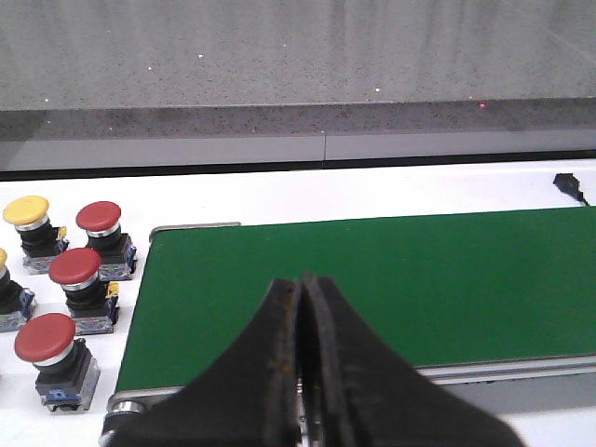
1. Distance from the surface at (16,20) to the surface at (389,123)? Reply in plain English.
The segment joining the surface at (389,123) and the surface at (16,20) has a length of 656 millimetres.
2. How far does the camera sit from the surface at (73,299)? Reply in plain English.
Measured from the camera, the surface at (73,299) is 373 millimetres away.
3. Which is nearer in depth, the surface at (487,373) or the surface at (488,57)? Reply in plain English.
Comparing how far the surface at (487,373) and the surface at (488,57) are from the camera, the nearer is the surface at (487,373).
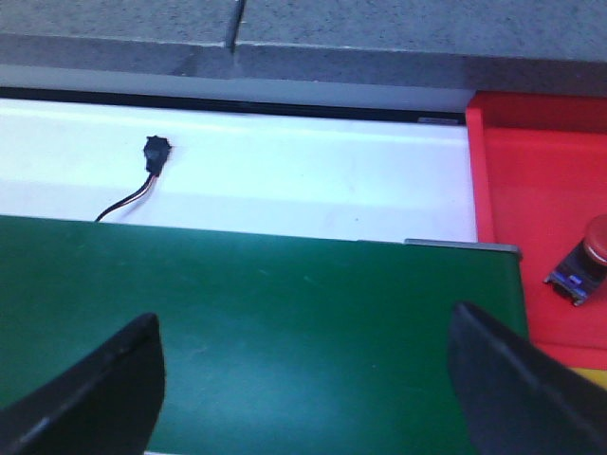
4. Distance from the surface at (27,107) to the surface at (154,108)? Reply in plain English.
The segment joining the surface at (154,108) and the surface at (27,107) has a length of 137 millimetres.
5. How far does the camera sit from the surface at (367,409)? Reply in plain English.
Measured from the camera, the surface at (367,409) is 274 millimetres away.
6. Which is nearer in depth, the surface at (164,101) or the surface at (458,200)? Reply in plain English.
Comparing how far the surface at (164,101) and the surface at (458,200) are from the camera, the nearer is the surface at (458,200).
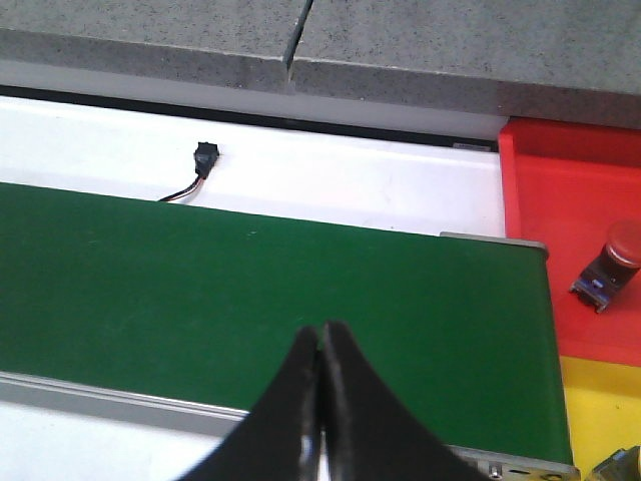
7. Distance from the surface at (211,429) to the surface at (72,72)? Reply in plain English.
The segment joining the surface at (72,72) and the surface at (211,429) has a length of 416 millimetres.
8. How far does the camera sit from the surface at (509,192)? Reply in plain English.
Measured from the camera, the surface at (509,192) is 447 millimetres away.
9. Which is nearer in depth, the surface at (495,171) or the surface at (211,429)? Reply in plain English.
Comparing how far the surface at (495,171) and the surface at (211,429) are from the camera, the nearer is the surface at (211,429).
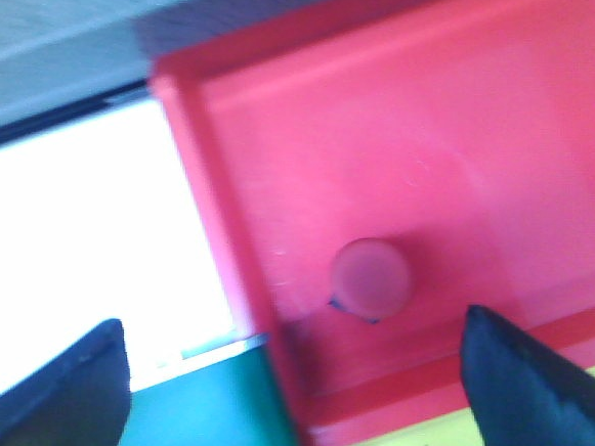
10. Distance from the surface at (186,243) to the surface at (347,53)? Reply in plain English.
The segment joining the surface at (347,53) and the surface at (186,243) has a length of 160 millimetres.
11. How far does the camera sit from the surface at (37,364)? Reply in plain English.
Measured from the camera, the surface at (37,364) is 308 millimetres away.
